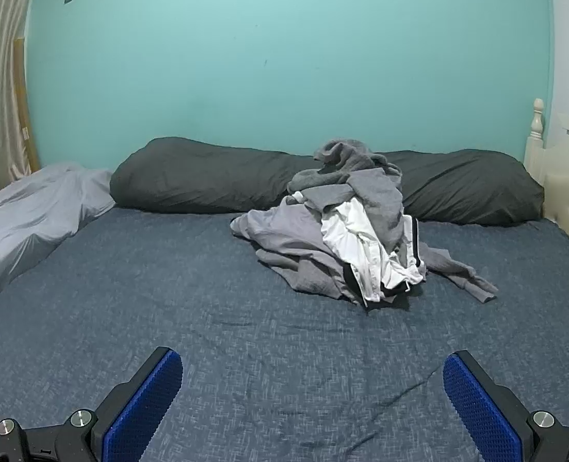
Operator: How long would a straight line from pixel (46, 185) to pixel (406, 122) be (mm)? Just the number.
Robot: 1682
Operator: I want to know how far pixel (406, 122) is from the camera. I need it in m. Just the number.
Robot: 1.29
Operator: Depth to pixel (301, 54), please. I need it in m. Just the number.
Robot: 1.23
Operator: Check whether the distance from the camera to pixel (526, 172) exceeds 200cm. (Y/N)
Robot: N
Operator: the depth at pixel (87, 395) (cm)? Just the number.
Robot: 44
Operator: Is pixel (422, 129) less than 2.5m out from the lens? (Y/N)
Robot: Y
